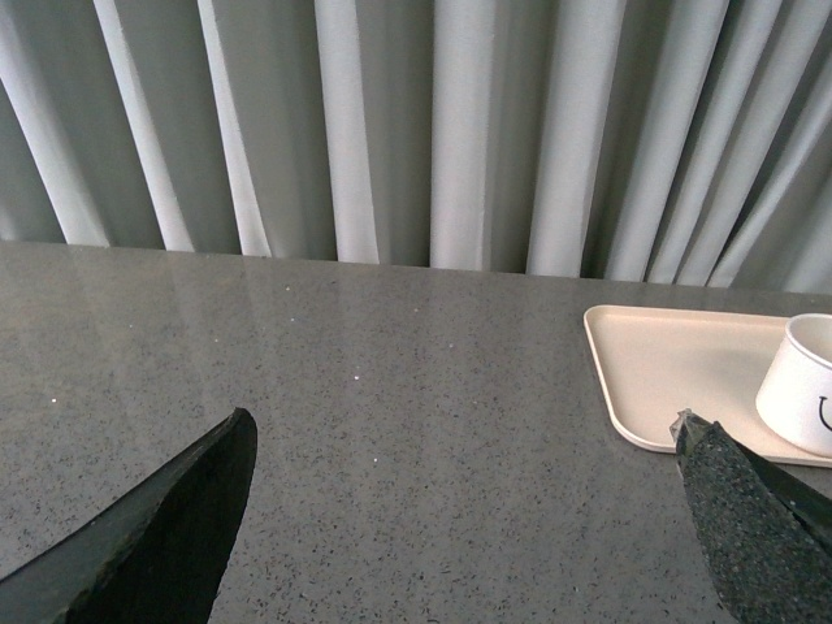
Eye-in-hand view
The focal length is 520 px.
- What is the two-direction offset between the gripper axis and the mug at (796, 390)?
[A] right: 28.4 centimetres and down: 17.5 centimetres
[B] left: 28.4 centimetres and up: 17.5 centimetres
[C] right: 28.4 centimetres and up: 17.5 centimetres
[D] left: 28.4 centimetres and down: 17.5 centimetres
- [A]
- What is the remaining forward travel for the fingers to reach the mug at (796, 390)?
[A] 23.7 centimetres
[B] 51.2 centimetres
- [A]
